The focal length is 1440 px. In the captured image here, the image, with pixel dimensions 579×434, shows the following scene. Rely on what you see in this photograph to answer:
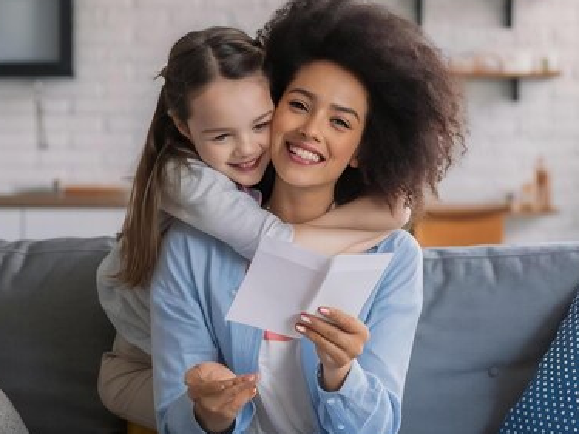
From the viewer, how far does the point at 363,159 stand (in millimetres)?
2519

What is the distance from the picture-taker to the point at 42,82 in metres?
6.79

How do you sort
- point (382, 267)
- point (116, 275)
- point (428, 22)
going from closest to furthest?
point (382, 267) → point (116, 275) → point (428, 22)

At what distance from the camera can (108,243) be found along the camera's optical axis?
2970mm

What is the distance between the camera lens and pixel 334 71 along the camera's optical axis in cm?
246

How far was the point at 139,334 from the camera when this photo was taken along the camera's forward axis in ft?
8.75

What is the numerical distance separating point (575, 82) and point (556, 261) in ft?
12.8

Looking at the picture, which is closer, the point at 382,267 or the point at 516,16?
the point at 382,267

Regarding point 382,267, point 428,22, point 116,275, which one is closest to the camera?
point 382,267

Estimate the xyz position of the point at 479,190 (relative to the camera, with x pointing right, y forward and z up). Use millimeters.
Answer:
(886, 6725, 123)

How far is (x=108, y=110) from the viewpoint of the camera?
6779 millimetres

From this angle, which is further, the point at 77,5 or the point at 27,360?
the point at 77,5

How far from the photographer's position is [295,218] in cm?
257

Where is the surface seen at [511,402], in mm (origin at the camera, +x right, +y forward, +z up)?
(443, 2864, -369)

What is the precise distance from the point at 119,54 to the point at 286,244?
4.77 metres

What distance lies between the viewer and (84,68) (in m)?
6.77

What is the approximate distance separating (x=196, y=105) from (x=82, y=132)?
14.4 feet

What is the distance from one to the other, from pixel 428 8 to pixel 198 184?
4468 millimetres

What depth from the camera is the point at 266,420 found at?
246 cm

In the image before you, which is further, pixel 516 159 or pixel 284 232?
pixel 516 159

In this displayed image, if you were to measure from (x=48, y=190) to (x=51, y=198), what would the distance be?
1.35m

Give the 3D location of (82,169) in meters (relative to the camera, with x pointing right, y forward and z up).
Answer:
(-0.97, 6.80, 0.22)

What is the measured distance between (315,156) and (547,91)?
4467 mm
